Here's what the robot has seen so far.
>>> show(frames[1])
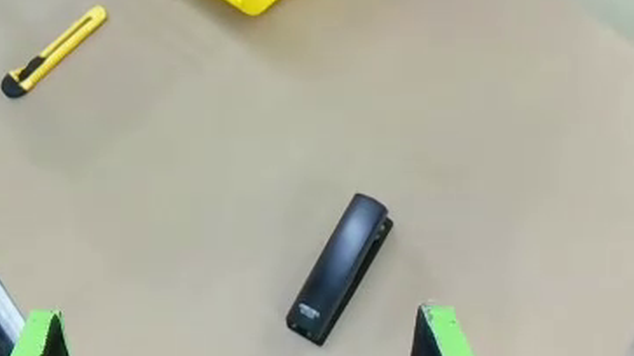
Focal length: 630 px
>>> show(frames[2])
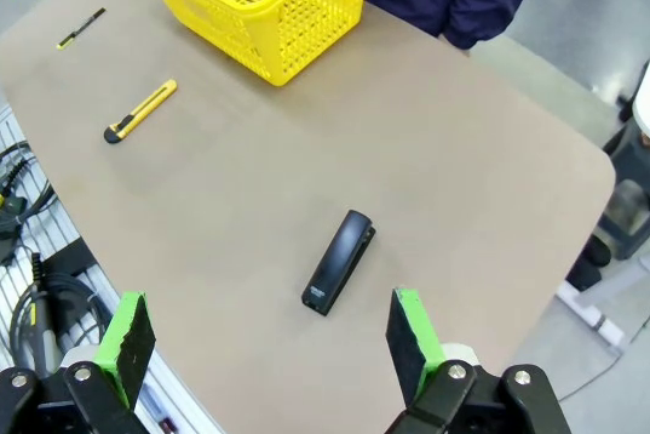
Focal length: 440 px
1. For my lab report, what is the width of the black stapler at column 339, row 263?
3.6cm.
